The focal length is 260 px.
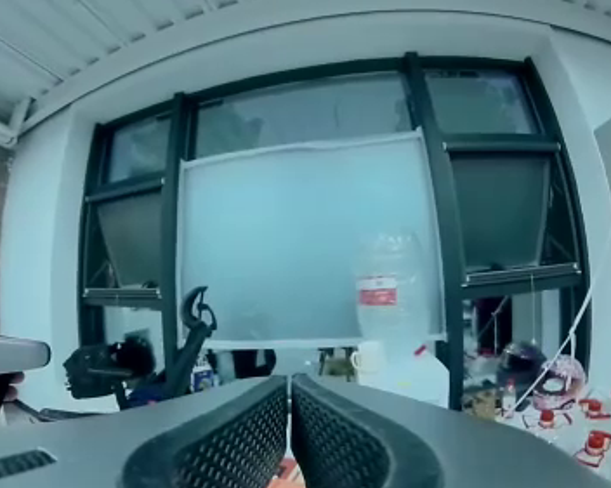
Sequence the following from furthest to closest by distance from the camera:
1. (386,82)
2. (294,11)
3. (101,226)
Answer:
(101,226) → (386,82) → (294,11)

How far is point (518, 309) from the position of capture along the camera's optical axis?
1548 mm

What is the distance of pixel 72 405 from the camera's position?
1.178 metres

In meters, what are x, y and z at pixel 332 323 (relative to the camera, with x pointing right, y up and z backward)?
(0.154, -0.453, -1.450)

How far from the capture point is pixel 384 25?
1.267 m

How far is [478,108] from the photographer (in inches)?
57.12

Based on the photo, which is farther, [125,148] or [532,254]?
[125,148]

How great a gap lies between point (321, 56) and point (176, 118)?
3.591ft

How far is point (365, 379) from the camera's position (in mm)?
790

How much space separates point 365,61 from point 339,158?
74.6cm

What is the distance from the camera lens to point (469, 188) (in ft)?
4.598

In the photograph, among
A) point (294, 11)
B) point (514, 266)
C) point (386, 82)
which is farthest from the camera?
point (386, 82)

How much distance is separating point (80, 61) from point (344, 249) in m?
2.458

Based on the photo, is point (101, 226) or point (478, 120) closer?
point (478, 120)

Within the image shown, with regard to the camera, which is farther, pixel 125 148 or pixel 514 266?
pixel 125 148

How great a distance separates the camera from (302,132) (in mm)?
1643

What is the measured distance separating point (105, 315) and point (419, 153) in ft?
8.451

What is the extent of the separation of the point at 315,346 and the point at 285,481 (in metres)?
1.072

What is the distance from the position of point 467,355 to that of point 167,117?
2858 millimetres

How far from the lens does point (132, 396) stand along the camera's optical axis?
1276 millimetres

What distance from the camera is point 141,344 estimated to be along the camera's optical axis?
165.4 centimetres

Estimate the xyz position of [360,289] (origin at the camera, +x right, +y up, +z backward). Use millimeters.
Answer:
(200, -165, -943)

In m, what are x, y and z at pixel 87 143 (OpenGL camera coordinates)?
(-1.841, 0.868, -1.752)
